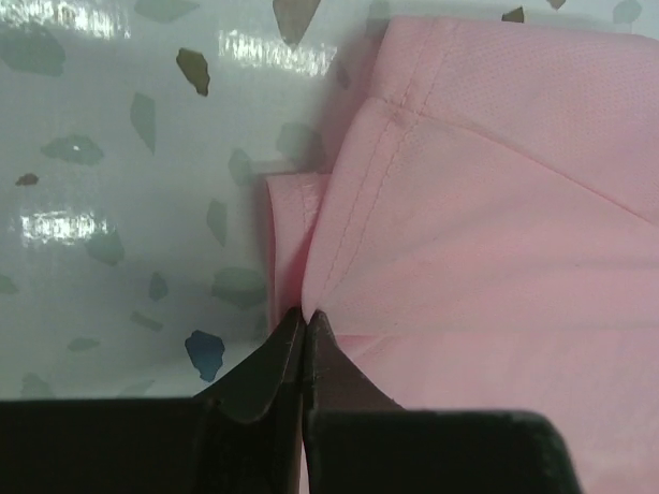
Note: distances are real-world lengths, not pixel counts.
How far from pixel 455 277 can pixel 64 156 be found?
133 mm

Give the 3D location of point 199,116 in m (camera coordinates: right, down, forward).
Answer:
(-0.037, -0.037, 0.117)

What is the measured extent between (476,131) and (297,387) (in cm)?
10.3

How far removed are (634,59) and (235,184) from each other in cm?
14.4

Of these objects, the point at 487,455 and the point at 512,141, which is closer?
the point at 487,455

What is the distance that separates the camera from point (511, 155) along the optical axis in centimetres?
14.8

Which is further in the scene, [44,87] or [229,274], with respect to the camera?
[229,274]

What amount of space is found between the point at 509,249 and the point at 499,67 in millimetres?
67

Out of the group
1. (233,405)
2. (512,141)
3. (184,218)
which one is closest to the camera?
(233,405)

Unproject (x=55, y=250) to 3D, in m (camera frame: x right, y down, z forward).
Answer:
(-0.077, 0.001, 0.117)

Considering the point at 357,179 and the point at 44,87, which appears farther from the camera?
the point at 357,179

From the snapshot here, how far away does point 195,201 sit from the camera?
125 millimetres

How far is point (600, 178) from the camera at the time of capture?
16.4 centimetres

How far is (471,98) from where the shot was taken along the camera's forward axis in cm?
13.4

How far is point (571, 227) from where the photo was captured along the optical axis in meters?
0.168

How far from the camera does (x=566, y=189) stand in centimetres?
16.1

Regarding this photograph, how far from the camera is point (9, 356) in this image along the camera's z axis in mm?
123

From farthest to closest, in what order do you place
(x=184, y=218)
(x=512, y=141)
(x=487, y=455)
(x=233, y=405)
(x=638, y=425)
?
(x=638, y=425) → (x=512, y=141) → (x=184, y=218) → (x=233, y=405) → (x=487, y=455)

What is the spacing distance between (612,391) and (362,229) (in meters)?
0.197

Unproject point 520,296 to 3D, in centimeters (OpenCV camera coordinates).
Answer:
(7.9, 2.1, 17.3)

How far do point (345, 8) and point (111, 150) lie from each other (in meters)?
0.077

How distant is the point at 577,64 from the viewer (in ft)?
0.459

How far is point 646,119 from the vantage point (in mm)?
157
